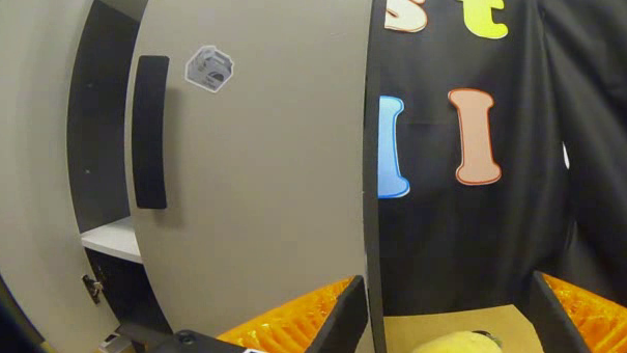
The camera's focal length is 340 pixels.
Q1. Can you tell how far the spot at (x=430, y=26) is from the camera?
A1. 839mm, roughly.

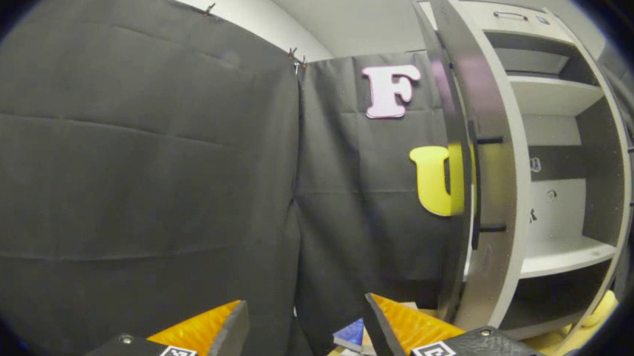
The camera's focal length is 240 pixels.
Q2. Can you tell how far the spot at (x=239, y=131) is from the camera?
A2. 835mm, roughly.

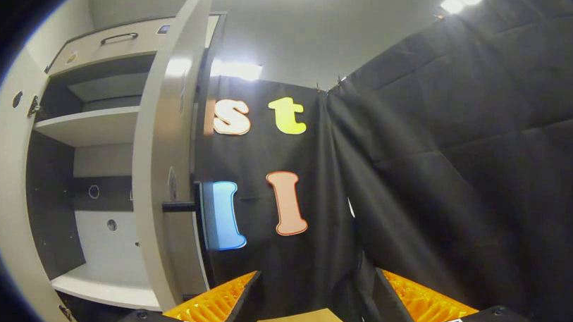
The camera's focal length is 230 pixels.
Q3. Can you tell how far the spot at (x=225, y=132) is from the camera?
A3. 930mm, roughly.

